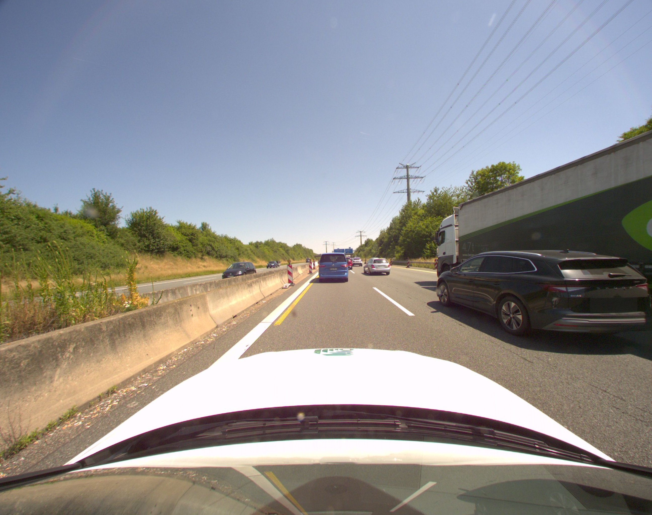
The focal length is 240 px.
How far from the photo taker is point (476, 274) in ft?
18.9

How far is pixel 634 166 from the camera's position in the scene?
5063mm

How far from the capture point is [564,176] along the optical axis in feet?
21.5

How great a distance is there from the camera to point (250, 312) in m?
6.94

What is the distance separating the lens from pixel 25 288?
3.06 m

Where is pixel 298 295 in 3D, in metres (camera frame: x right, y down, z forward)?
(-1.36, 1.61, 10.20)

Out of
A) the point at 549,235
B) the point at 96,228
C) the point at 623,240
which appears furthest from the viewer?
the point at 96,228

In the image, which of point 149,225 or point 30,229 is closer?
point 30,229

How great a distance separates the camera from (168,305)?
4153 mm

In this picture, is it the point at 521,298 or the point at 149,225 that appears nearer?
the point at 521,298

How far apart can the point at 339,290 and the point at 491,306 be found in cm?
715

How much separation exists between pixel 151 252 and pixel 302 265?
25352 mm

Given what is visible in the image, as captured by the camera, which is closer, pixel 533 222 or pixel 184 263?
pixel 533 222

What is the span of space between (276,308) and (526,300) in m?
6.11

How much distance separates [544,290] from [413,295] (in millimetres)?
5711

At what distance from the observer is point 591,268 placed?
385cm

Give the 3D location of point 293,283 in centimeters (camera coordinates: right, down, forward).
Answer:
(-216, 156, 1407)

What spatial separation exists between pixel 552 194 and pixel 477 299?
415cm

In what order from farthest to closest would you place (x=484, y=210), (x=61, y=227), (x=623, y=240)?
1. (x=61, y=227)
2. (x=484, y=210)
3. (x=623, y=240)

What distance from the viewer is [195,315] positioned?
4.87 m

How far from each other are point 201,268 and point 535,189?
48.9 m

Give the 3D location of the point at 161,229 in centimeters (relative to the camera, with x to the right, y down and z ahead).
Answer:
(-2685, -417, 3864)

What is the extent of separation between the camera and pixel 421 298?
8644 millimetres
